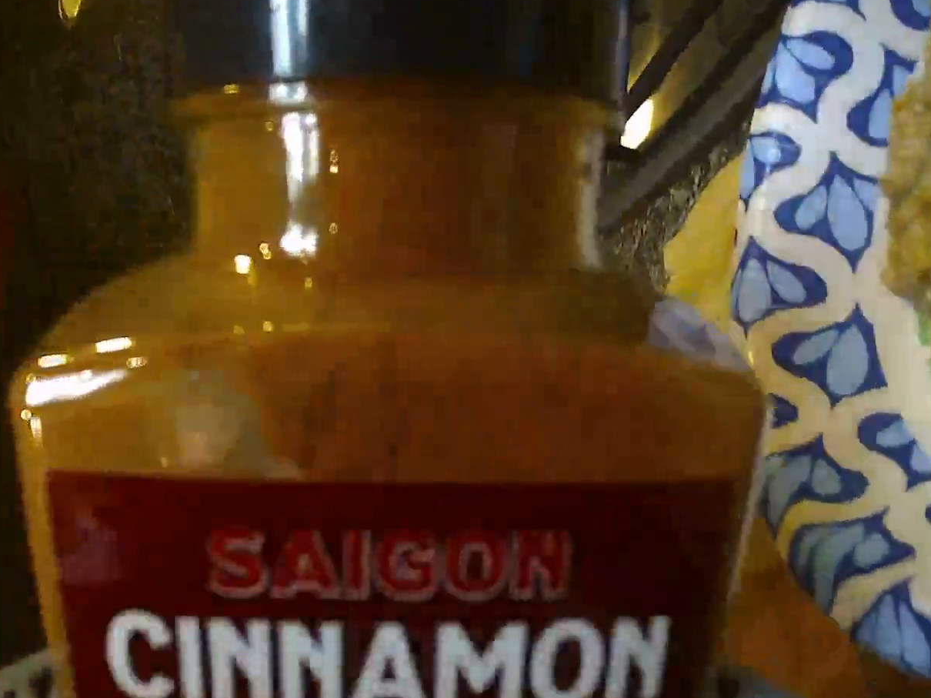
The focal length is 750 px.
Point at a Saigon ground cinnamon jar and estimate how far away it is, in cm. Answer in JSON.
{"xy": [387, 519], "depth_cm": 6.8}
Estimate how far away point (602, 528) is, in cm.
7.0
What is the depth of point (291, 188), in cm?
7.3
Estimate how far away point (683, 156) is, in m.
0.372
